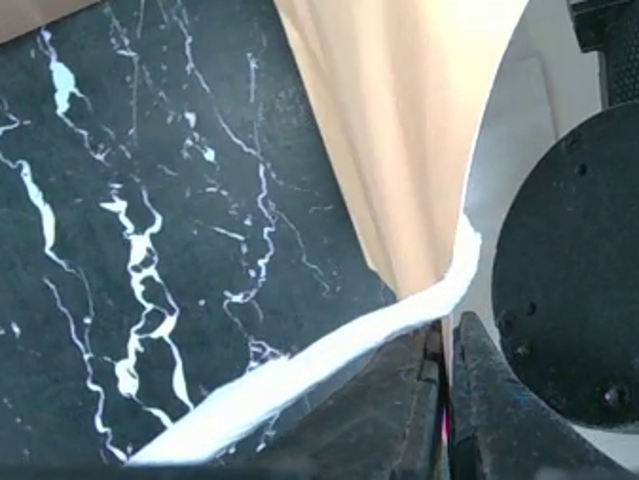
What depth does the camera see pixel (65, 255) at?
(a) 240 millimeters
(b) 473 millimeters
b
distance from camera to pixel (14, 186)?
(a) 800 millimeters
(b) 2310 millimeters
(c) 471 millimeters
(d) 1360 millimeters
c
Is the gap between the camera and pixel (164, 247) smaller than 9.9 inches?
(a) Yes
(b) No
b
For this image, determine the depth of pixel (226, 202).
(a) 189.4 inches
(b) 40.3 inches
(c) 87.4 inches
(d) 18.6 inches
d
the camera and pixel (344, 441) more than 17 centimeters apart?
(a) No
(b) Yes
a
